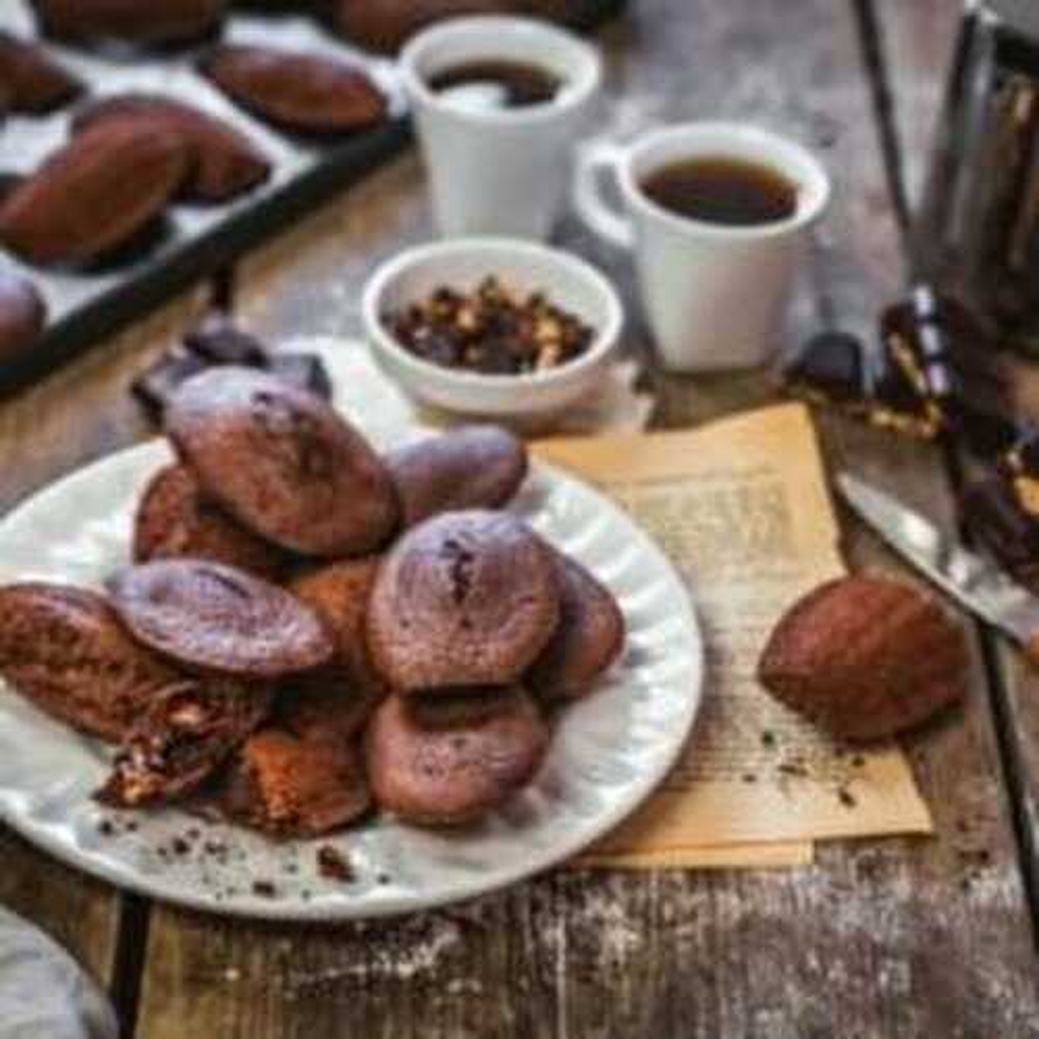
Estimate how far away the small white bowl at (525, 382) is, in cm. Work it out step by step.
Edges: (362, 327), (624, 327)
Physical span ≈ 9.1 cm
Span in pixels = 624 − 362 = 262 px
Focal length ≈ 3250 px
Distance from the camera = focal length × physical span / span in pixels = 3250 × 9.1 / 262 = 112.9 cm
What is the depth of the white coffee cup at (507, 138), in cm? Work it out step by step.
Edges: (501, 15), (501, 236)
Physical span ≈ 8.1 cm
Span in pixels = 236 − 15 = 221 px
Distance from the camera = focal length × physical span / span in pixels = 3250 × 8.1 / 221 = 119.1 cm
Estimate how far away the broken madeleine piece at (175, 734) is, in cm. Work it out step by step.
Edges: (233, 678), (118, 807)
Physical span ≈ 4.9 cm
Span in pixels = √((233 − 118)² + (807 − 678)²) = 173 px
Distance from the camera = focal length × physical span / span in pixels = 3250 × 4.9 / 173 = 92.1 cm
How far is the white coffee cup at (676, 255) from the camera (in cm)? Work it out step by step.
Edges: (573, 204), (828, 204)
Physical span ≈ 9.0 cm
Span in pixels = 828 − 573 = 255 px
Distance from the camera = focal length × physical span / span in pixels = 3250 × 9.0 / 255 = 114.7 cm
